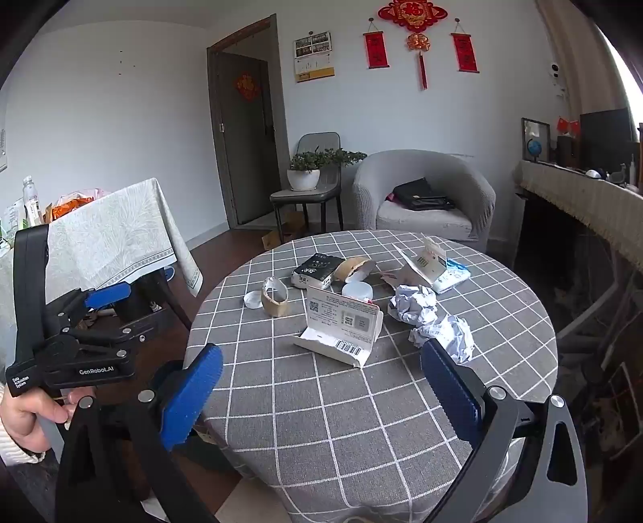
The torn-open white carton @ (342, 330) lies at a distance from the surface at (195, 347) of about 17 centimetres.
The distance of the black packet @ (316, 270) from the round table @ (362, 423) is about 21 centimetres.
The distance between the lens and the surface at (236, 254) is 185 centimetres.
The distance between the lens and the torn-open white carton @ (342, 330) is 23 centimetres.
